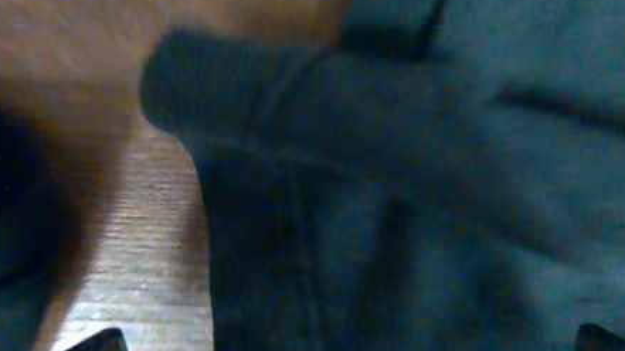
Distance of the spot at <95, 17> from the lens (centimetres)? 10.3
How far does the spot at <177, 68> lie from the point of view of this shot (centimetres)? 10.3
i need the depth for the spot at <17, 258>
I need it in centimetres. 9.5
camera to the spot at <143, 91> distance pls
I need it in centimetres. 10.5
